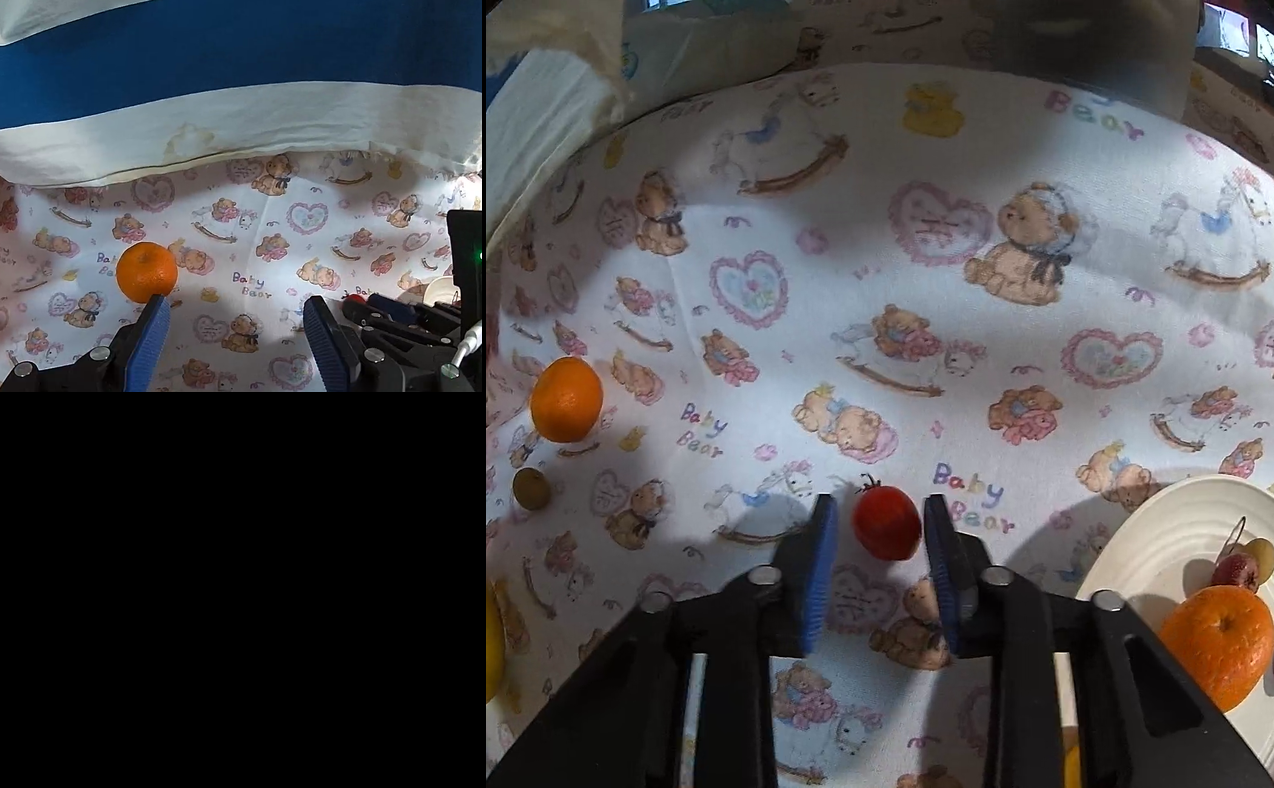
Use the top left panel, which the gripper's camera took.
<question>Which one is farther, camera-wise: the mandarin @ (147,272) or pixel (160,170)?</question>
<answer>the mandarin @ (147,272)</answer>
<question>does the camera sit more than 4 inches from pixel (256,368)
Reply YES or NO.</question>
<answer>YES</answer>
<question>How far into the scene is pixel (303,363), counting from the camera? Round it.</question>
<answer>18 centimetres</answer>
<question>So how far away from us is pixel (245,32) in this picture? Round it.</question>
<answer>13 centimetres</answer>
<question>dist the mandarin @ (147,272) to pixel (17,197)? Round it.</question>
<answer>15 centimetres</answer>
